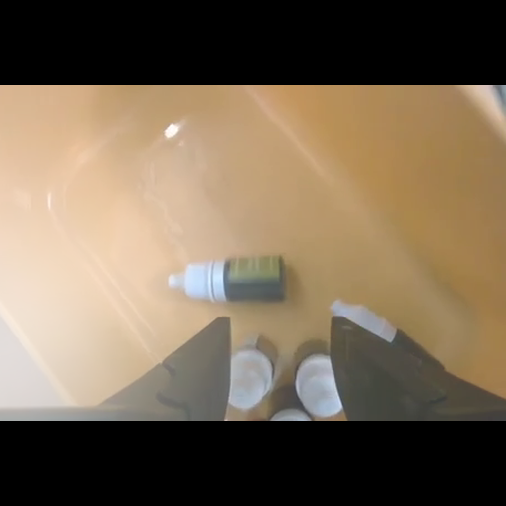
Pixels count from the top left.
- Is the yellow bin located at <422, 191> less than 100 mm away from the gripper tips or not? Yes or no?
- yes
